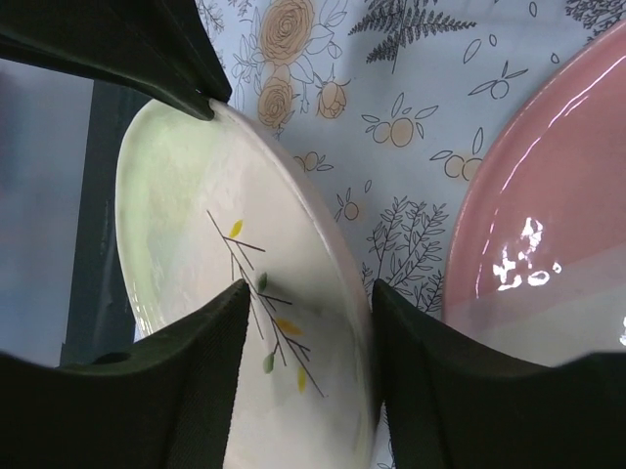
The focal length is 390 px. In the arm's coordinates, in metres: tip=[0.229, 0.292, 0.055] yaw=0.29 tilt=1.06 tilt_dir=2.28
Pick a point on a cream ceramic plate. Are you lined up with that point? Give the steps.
Cream ceramic plate: pixel (216, 207)
Going straight down, the gripper lands at: (309, 288)
Error right in the picture ≈ -0.042 m
Error up in the picture ≈ 0.033 m
Picture right, in the arm's axes = (cos(yaw), sin(yaw)) = (cos(0.29), sin(0.29)) = (0.958, 0.286)
Picture up, in the arm's axes = (-sin(yaw), cos(yaw)) = (-0.286, 0.958)
Move = error right × picture right + error up × picture up = -0.042 × (0.958, 0.286) + 0.033 × (-0.286, 0.958) = (-0.050, 0.020) m
Target = tip + move = (0.229, 0.292) + (-0.050, 0.020) = (0.179, 0.312) m
Length of the move = √((-0.050)² + 0.020²) = 0.054 m
Lined up (within 0.02 m)? 0.054 ≥ 0.02, so no
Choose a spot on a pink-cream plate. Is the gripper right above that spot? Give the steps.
Pink-cream plate: pixel (535, 283)
Going straight down, the gripper lands at: (309, 288)
Error right in the picture ≈ 0.073 m
Error up in the picture ≈ 0.003 m
Picture right, in the arm's axes = (cos(yaw), sin(yaw)) = (cos(0.29), sin(0.29)) = (0.958, 0.286)
Picture up, in the arm's axes = (-sin(yaw), cos(yaw)) = (-0.286, 0.958)
Move = error right × picture right + error up × picture up = 0.073 × (0.958, 0.286) + 0.003 × (-0.286, 0.958) = (0.069, 0.024) m
Target = tip + move = (0.229, 0.292) + (0.069, 0.024) = (0.298, 0.316) m
Length of the move = √(0.069² + 0.024²) = 0.073 m
Lined up (within 0.02 m)? 0.073 ≥ 0.02, so no
